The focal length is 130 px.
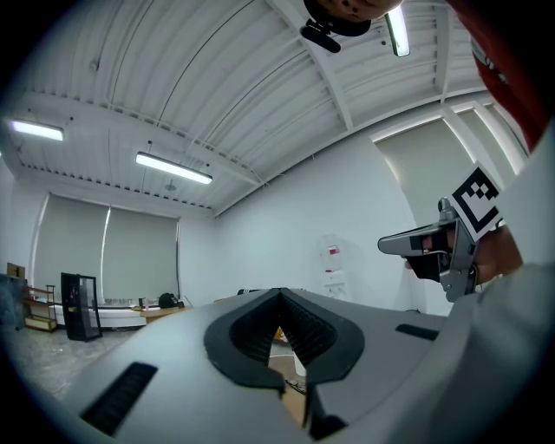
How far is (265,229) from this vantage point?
8.197ft

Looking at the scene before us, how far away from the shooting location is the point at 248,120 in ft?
4.818

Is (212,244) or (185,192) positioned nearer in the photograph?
(185,192)

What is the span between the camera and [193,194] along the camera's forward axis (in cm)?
274.7

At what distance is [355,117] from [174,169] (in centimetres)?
276.1

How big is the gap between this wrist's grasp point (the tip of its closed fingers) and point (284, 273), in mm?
2168

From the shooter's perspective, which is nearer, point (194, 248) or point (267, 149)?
point (267, 149)

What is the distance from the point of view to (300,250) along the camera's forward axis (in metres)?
2.015

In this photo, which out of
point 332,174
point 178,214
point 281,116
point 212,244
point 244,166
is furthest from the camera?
point 212,244

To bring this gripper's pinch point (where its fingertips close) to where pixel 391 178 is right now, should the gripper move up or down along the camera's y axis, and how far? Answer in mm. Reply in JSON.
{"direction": "up", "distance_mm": 646}

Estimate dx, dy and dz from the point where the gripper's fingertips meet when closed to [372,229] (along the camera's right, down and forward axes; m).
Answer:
(1.200, 0.027, 1.345)

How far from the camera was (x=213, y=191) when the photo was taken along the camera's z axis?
2.814 meters

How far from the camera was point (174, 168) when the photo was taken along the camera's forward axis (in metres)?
1.480

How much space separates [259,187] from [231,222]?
114.9cm

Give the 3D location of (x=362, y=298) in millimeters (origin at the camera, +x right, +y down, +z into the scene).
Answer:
(1091, 978, 1381)

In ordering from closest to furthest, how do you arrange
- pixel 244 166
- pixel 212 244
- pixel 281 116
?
1. pixel 281 116
2. pixel 244 166
3. pixel 212 244

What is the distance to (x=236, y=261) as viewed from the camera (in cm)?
290.3

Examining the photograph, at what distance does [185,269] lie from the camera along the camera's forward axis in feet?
8.658

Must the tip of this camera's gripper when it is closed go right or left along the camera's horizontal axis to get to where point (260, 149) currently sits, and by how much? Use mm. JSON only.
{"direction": "left", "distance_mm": 286}

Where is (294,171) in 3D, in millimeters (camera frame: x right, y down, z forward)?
(313, -955, 2306)

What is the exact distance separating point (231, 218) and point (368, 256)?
300.6 cm

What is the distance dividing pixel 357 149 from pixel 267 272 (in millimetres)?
2568

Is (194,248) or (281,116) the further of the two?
(194,248)

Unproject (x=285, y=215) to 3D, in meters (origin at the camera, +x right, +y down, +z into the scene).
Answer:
(0.145, -0.132, 2.273)

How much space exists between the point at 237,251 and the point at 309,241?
1757mm

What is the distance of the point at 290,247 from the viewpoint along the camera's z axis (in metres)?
2.130

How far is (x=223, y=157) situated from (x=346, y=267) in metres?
2.490
